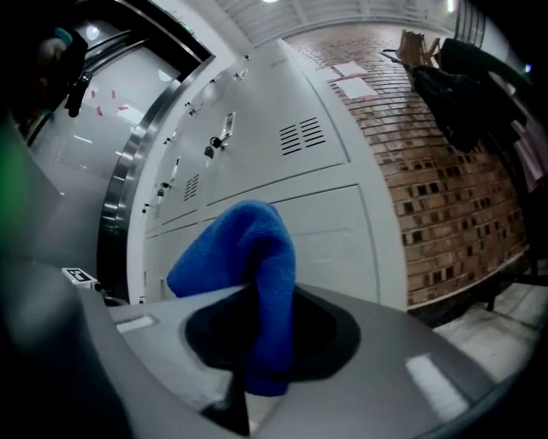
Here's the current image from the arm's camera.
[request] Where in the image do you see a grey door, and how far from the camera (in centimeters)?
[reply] (x=334, y=230), 13 centimetres
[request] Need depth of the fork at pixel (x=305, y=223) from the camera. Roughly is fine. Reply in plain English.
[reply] I can't answer that: there isn't a fork in the photo.
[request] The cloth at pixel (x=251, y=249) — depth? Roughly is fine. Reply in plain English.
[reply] Looks like 9 centimetres.
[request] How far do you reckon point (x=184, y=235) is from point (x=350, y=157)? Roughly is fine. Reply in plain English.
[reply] About 36 centimetres.
